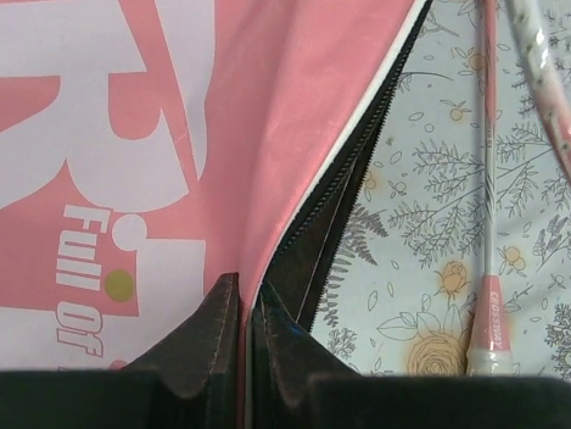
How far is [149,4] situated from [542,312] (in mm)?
290

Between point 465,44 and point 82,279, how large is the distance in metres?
0.29

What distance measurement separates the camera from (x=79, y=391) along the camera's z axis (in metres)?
0.03

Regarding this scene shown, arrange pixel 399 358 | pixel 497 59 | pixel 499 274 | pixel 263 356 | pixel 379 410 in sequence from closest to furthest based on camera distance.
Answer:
pixel 379 410 → pixel 263 356 → pixel 399 358 → pixel 499 274 → pixel 497 59

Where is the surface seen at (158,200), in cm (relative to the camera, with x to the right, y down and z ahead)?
(-4.6, -0.5, 16.9)

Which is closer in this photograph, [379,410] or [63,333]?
[379,410]

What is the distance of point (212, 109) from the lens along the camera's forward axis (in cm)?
16.6

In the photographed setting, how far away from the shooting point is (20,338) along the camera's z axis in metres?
0.17

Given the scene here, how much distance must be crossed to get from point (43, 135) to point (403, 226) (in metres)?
0.21

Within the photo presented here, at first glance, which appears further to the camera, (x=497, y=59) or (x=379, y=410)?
(x=497, y=59)

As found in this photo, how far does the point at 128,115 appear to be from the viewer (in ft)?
0.58

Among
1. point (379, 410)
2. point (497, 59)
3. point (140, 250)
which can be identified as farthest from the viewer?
point (497, 59)

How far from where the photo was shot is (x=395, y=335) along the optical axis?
0.29m

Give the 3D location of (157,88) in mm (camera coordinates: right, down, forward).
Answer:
(-48, -47, 176)

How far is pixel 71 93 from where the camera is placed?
6.96 inches

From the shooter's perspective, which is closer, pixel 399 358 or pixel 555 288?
pixel 399 358

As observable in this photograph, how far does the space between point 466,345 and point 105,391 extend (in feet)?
0.98

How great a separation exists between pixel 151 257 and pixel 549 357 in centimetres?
26.8

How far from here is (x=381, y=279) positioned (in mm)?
291

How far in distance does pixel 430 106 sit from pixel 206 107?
0.642ft

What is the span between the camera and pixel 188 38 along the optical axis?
174 mm

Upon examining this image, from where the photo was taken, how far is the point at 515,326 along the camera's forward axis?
306 millimetres

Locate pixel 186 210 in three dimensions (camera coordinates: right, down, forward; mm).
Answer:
(-34, -1, 164)
